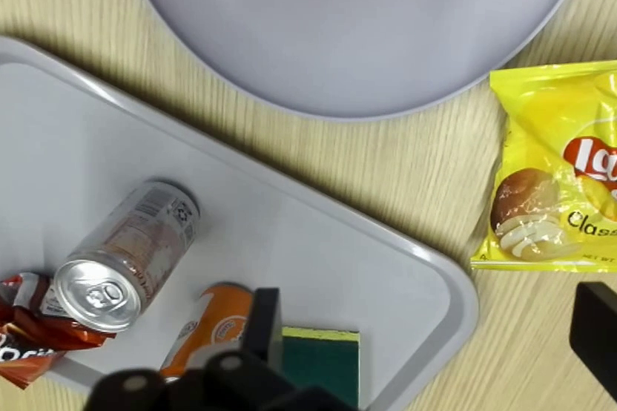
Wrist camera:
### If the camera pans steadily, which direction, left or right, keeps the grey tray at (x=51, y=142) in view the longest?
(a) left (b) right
(a)

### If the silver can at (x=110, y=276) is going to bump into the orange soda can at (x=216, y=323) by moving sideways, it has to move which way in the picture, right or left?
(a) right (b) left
(a)

